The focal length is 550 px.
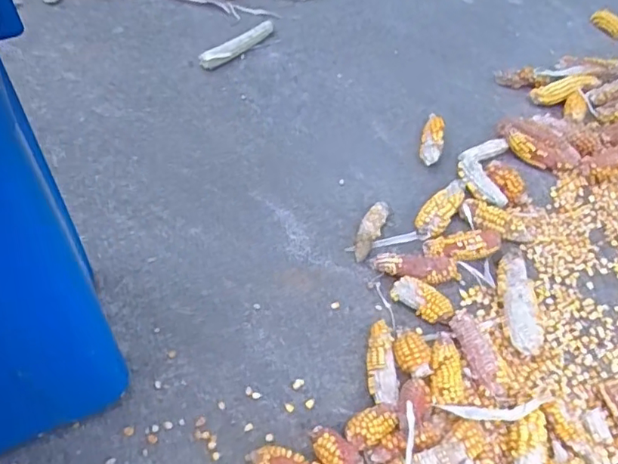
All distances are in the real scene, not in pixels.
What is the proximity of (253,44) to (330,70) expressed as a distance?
0.159 m

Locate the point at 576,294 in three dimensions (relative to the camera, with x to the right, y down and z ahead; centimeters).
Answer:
(34.9, 8.2, 71.6)

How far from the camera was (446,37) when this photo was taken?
1138 mm

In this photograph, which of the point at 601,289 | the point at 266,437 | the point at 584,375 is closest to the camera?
the point at 266,437

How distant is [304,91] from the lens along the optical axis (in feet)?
3.304

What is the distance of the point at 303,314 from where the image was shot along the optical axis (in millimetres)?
677

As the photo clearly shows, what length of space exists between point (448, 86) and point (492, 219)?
37.4cm

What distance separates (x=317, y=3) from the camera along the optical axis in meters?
1.253

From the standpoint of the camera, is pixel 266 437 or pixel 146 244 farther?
pixel 146 244

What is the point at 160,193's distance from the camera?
0.782m

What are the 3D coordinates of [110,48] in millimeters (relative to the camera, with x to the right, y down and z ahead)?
(-366, -338, 1009)

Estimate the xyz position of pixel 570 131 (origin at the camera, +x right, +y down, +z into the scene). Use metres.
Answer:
(0.431, -0.165, 0.904)

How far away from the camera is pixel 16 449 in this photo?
22.05 inches

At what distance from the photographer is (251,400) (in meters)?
0.605

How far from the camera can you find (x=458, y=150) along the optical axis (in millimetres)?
872

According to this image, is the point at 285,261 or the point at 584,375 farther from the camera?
the point at 285,261

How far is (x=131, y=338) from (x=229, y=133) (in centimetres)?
38.8

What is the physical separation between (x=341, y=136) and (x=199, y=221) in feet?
0.988

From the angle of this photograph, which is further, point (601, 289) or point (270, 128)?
point (270, 128)

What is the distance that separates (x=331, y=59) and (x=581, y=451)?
0.808 meters

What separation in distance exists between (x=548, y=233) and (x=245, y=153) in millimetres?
464

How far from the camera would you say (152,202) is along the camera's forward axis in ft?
2.527

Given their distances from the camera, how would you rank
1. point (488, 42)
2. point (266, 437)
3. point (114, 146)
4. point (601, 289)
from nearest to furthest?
1. point (266, 437)
2. point (601, 289)
3. point (114, 146)
4. point (488, 42)
